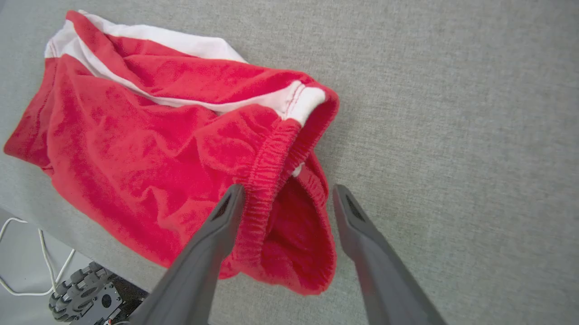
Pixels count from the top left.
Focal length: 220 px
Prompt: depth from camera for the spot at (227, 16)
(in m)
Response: 0.174 metres or so.

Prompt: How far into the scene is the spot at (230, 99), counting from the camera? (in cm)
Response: About 13.8 centimetres.

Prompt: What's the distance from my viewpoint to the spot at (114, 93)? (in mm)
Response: 161 millimetres, roughly.

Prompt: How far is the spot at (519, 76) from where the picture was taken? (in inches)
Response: Its depth is about 4.9 inches.

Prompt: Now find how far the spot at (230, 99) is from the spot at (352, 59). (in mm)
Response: Estimated: 84 millimetres.

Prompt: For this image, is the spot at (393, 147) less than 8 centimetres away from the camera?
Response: no

